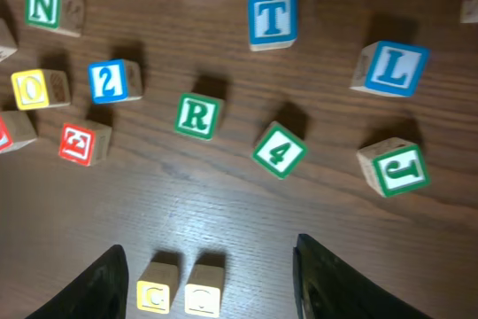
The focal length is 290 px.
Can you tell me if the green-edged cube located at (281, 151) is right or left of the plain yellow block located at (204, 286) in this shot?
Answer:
Right.
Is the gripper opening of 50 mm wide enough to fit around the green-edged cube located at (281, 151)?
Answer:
Yes.
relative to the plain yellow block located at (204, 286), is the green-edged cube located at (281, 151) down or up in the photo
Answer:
Up.
